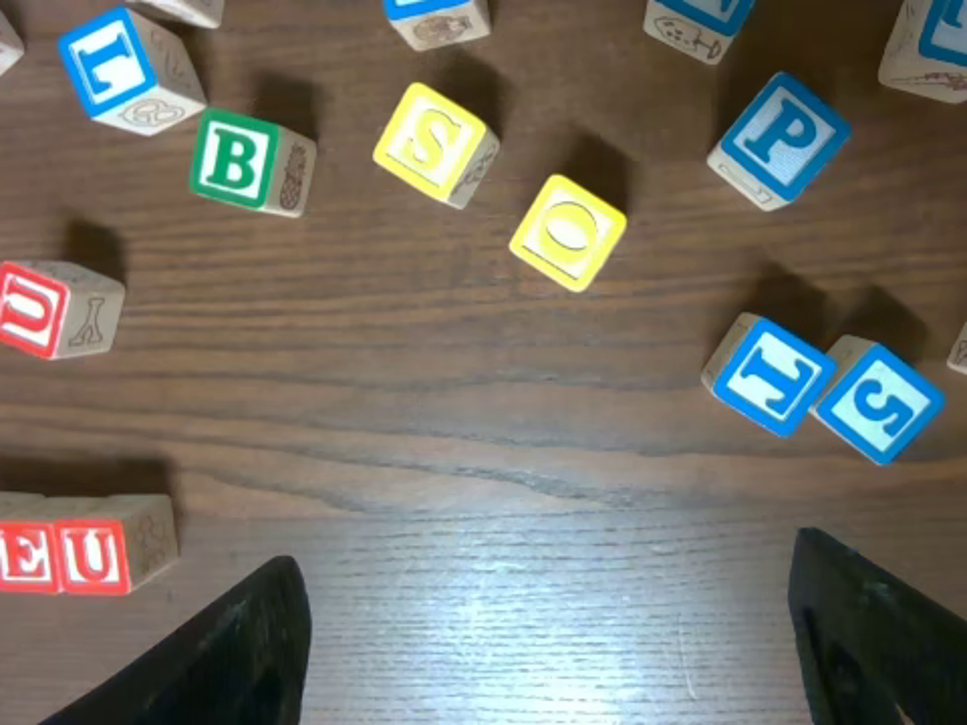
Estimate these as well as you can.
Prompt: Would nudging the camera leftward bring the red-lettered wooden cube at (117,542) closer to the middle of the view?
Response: yes

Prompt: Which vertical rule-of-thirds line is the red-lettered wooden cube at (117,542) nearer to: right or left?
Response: left

